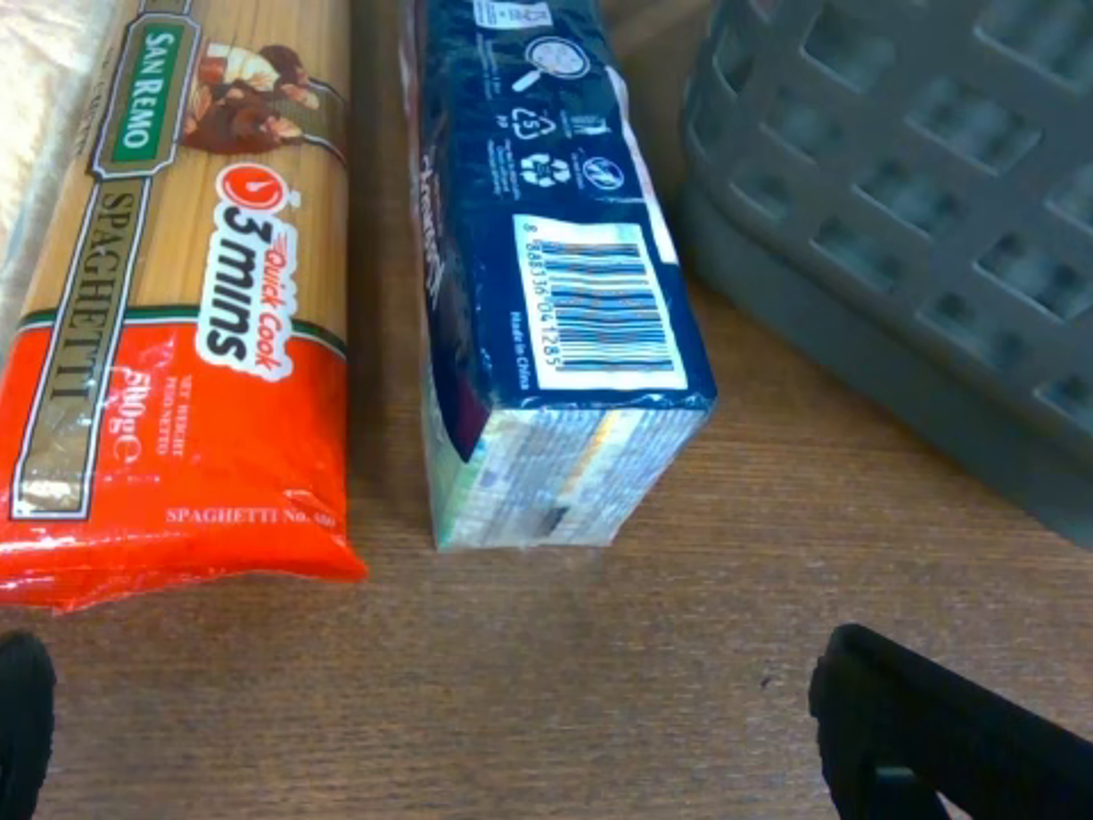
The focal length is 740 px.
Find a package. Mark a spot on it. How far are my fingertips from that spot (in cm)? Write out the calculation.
Where the fingertips would meet: pixel (450, 672), depth ≈ 9.5 cm
Package: pixel (570, 379), depth ≈ 14.4 cm
Forward = object depth − fingertip depth = 14.4 − 9.5 = 4.9 cm
Right of the fingertips ≈ 2.3 cm
Down from the fingertips ≈ -4.0 cm
Distance = √(forward² + right² + down²) = √(4.9² + 2.3² + (-4.0)²) = 6.7 cm
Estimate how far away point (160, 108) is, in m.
0.229
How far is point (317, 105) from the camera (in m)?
0.247
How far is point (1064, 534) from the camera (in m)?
0.230
